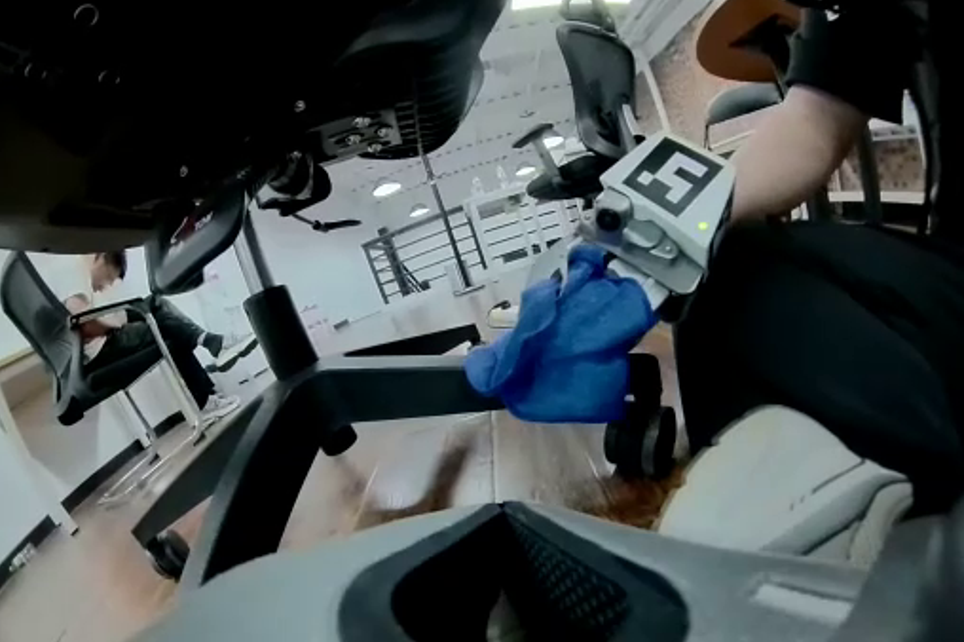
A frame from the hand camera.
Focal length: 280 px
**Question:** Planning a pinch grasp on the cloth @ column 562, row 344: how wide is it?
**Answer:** About 11.4 centimetres across.

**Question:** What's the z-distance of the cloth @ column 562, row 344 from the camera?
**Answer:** It's about 16.5 centimetres away.

